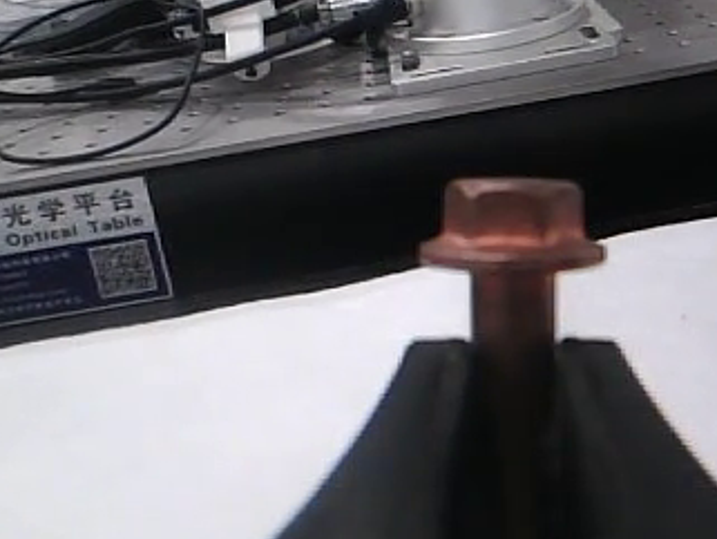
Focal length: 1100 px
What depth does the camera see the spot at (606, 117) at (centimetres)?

About 53.9cm.

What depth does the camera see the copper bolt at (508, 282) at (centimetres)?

About 11.1cm.

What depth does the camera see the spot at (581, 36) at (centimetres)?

About 57.7cm.

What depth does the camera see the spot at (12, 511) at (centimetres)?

About 40.8cm.

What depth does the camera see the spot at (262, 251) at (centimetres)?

About 56.9cm.

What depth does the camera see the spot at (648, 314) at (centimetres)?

About 44.3cm.

